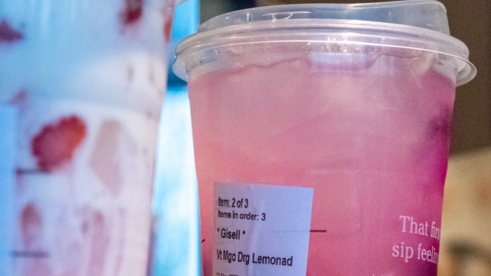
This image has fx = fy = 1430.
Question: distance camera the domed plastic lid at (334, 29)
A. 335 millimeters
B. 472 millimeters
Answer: B.

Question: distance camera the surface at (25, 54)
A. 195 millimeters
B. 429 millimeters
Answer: B.

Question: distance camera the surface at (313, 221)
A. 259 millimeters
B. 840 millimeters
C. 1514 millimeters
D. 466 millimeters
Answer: D.

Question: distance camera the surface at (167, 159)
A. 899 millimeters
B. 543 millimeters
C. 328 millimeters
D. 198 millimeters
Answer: B.

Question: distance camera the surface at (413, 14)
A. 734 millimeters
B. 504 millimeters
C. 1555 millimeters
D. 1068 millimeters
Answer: B.

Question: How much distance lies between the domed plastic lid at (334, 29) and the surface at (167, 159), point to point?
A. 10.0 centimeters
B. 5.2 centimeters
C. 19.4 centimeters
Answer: A.

